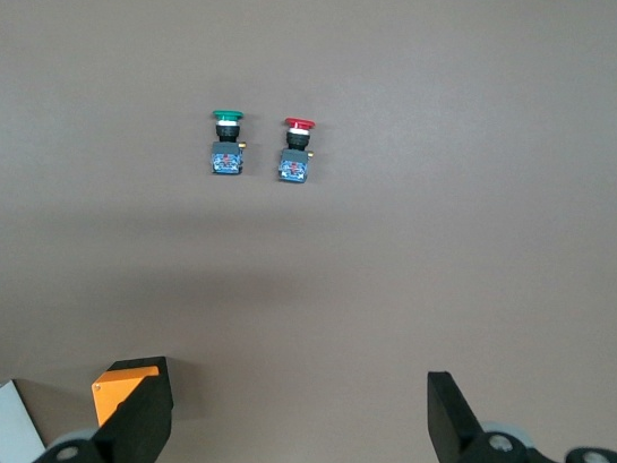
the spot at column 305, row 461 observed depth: 640 mm
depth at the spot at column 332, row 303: 603 mm
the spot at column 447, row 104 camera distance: 560 mm
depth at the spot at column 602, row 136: 562 mm
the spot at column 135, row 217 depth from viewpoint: 588 mm
